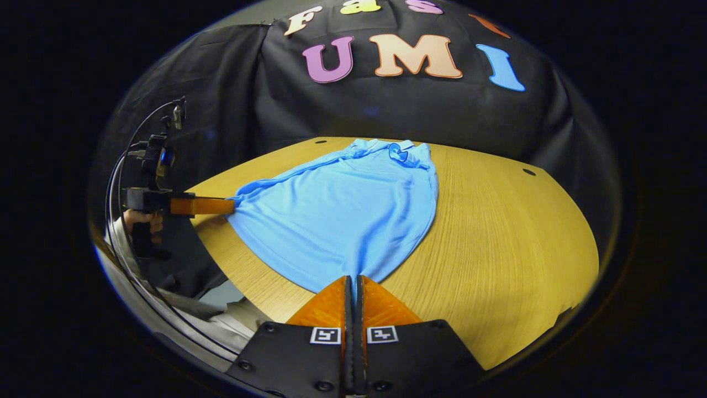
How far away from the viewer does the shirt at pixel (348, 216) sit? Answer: About 24.8 centimetres.
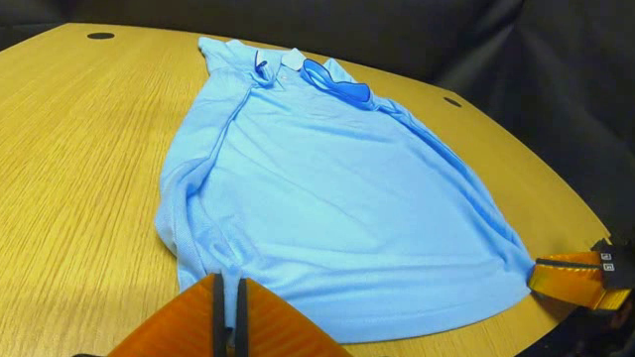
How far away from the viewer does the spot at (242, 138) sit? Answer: About 27.7 centimetres.
